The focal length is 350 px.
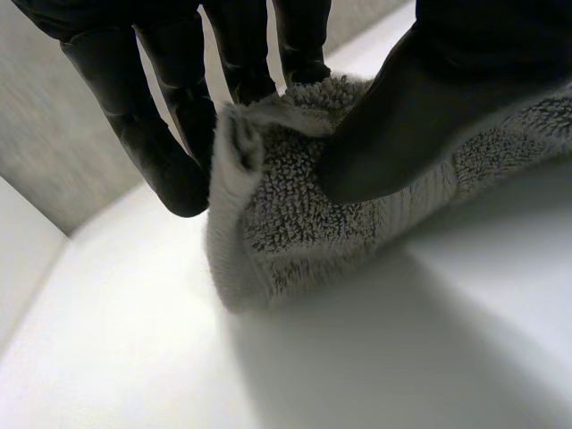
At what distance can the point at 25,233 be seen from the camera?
0.530 m

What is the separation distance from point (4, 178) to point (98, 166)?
0.144 meters

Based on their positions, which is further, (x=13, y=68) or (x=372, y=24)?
(x=372, y=24)

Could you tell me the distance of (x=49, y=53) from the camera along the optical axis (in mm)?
536

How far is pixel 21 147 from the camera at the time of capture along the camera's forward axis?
56.8 centimetres

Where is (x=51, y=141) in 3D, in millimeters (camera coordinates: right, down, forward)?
(-391, -126, 578)

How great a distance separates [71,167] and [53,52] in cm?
18.1

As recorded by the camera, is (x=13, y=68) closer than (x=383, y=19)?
Yes

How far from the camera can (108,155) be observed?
24.14 inches

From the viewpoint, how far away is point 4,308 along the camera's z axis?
412 mm

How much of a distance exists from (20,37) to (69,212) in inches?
10.98

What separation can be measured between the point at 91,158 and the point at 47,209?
0.393ft

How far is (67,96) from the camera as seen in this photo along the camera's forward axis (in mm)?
563

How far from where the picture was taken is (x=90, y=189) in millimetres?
622

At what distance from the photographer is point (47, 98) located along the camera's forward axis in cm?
55.6

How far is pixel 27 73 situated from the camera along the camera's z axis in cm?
53.7

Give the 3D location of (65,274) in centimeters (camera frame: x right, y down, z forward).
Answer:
(-29.5, 7.7, 46.3)

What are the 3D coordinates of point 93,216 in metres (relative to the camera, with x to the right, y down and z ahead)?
(-0.353, -0.001, 0.636)

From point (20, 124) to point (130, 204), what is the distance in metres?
0.215

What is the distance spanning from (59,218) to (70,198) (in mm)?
41
